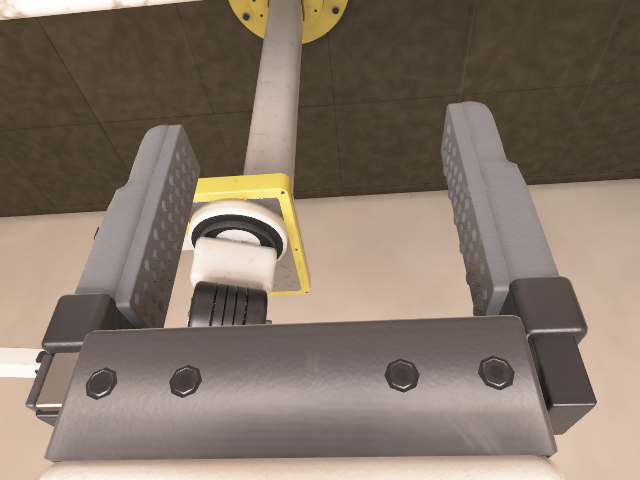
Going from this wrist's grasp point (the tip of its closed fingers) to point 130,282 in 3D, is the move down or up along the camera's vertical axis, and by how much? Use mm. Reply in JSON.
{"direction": "down", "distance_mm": 36}

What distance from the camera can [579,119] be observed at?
175.0 cm

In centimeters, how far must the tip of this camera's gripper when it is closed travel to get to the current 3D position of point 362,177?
190.2

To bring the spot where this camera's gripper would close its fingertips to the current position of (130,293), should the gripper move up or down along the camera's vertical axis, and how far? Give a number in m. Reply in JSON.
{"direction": "down", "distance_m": 0.039}

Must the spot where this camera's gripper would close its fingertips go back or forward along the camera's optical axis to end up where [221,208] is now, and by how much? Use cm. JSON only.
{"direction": "forward", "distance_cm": 46.6}

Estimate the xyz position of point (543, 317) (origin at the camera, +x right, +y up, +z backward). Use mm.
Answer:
(37, -13, -78)

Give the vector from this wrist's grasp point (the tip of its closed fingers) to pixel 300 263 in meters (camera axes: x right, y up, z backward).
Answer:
(-0.029, -0.064, -0.595)

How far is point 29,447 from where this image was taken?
1.564 metres

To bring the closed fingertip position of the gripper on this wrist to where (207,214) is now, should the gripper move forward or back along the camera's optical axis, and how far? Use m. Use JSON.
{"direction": "forward", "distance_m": 0.468}

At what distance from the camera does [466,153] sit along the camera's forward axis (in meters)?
0.106

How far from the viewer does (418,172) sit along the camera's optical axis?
1978mm

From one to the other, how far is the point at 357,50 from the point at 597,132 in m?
1.005

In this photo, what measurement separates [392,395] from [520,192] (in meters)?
0.055

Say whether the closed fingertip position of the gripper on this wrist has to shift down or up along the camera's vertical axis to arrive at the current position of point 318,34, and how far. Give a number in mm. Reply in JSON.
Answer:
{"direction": "up", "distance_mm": 609}

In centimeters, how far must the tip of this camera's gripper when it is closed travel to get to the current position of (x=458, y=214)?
4.4

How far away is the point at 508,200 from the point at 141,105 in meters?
1.831

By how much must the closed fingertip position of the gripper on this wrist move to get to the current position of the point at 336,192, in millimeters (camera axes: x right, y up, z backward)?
(75, 184, -1954)

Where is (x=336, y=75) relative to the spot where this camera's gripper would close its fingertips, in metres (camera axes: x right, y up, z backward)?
(0.058, 0.540, -1.483)

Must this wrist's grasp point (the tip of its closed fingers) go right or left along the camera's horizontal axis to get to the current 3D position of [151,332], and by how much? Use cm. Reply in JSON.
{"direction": "left", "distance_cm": 2.5}

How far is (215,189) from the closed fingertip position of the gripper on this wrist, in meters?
0.493
